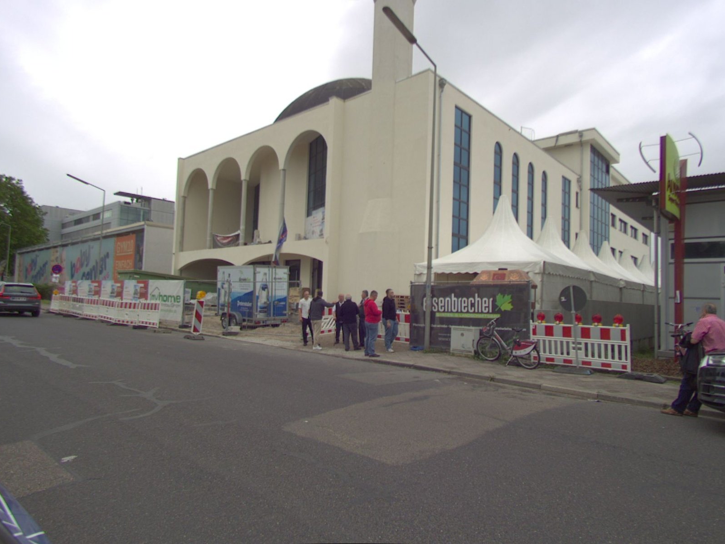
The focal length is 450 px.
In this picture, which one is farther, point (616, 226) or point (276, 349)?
point (616, 226)

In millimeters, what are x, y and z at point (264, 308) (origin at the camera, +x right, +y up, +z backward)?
(-3907, -1406, -17998)

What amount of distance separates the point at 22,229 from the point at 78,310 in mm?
70477

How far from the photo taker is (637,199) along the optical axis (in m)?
14.5

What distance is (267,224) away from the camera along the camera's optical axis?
3059 cm

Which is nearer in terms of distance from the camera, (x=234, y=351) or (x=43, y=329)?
(x=234, y=351)

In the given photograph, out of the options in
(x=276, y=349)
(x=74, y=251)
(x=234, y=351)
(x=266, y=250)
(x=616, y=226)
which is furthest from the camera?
(x=74, y=251)

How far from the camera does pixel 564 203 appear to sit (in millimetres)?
34635

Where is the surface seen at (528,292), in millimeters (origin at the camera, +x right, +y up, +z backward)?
(4227, -515, -11611)

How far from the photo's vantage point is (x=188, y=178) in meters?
35.0

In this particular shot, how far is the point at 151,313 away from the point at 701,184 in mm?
18547

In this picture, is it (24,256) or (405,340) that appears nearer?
(405,340)

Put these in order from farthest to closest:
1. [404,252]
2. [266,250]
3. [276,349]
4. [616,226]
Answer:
[616,226] → [266,250] → [404,252] → [276,349]

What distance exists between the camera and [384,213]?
2155 centimetres

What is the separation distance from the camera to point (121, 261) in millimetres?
43010

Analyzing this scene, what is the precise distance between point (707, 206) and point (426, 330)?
28.9 ft

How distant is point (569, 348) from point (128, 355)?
43.1 ft

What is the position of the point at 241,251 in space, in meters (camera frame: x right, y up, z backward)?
(-7.93, 1.30, -29.40)

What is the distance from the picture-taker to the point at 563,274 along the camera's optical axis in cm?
1576

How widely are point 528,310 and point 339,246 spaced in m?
13.7

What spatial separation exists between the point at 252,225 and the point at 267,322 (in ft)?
78.2

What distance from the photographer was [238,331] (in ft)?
55.7

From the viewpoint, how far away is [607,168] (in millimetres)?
41852
